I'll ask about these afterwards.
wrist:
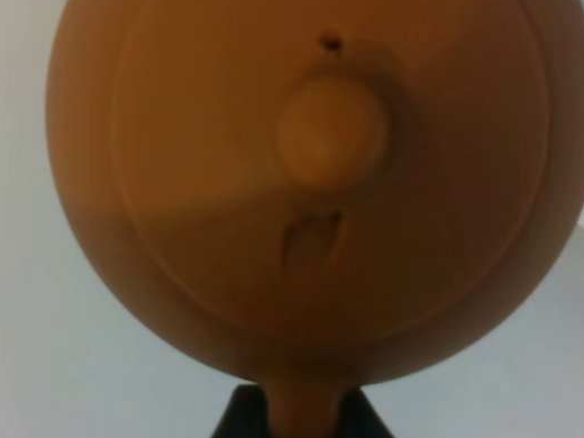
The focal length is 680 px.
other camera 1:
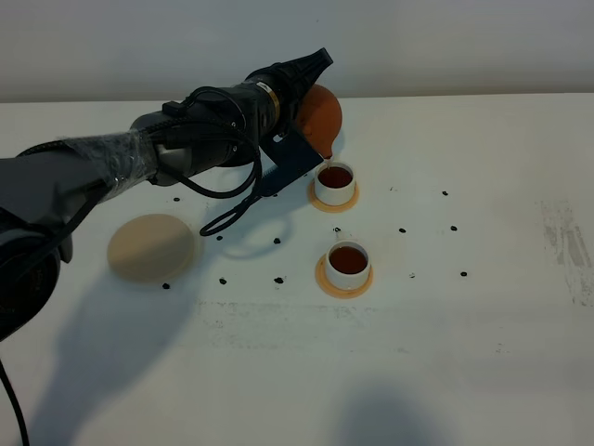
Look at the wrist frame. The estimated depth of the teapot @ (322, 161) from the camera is 90 mm.
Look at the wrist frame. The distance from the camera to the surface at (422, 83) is 94 mm.
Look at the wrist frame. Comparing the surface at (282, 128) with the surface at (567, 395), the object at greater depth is the surface at (567, 395).
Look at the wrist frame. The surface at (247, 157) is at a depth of 94 mm.
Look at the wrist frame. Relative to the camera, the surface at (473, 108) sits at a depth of 96 mm.
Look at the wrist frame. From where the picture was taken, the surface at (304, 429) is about 101 mm away.
